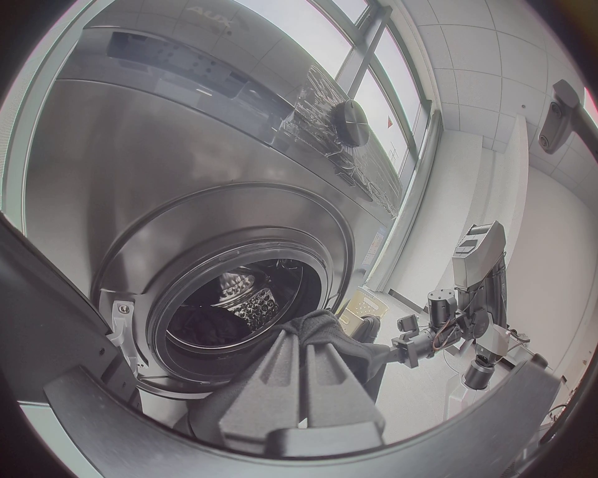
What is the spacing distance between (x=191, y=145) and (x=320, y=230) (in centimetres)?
18.9

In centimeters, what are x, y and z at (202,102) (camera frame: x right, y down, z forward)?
(-6.6, -9.4, 8.1)

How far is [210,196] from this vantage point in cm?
12.4

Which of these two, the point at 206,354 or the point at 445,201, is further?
the point at 445,201

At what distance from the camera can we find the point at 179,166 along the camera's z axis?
92mm

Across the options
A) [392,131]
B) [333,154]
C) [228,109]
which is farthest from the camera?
[392,131]

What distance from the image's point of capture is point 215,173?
0.11 m

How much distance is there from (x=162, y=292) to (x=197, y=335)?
31.6 centimetres

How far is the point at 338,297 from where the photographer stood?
38.6 cm

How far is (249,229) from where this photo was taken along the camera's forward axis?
6.54 inches

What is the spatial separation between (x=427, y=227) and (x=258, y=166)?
2467 mm

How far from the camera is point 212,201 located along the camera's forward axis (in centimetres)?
12.8

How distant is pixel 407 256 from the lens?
198.9 centimetres

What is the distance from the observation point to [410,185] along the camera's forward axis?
183.4cm

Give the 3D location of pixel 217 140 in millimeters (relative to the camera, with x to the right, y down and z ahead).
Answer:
(-60, -72, 101)

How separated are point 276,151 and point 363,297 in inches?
40.33

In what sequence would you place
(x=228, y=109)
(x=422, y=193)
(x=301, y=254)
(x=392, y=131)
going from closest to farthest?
(x=228, y=109) < (x=301, y=254) < (x=392, y=131) < (x=422, y=193)

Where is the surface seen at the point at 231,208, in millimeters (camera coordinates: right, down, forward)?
(-62, -28, 143)

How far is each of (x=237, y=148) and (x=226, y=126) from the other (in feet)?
0.06

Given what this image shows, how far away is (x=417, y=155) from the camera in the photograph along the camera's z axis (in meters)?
1.75

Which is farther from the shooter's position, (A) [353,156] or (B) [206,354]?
(B) [206,354]

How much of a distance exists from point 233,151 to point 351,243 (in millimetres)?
255

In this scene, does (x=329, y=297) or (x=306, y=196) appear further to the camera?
(x=329, y=297)
